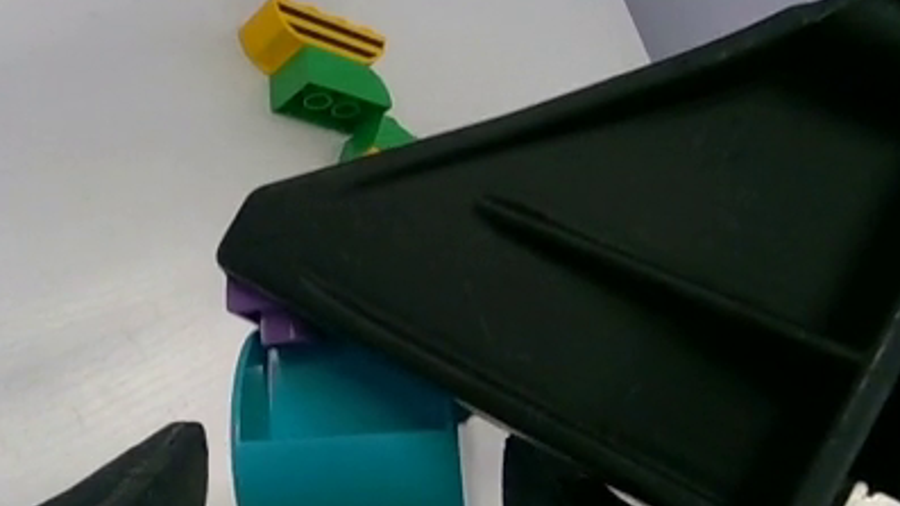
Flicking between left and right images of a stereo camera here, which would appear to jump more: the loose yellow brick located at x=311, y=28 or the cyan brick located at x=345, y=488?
The cyan brick
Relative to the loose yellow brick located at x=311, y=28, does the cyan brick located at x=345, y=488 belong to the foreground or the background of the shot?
The foreground
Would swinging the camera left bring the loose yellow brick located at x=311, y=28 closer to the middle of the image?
Yes
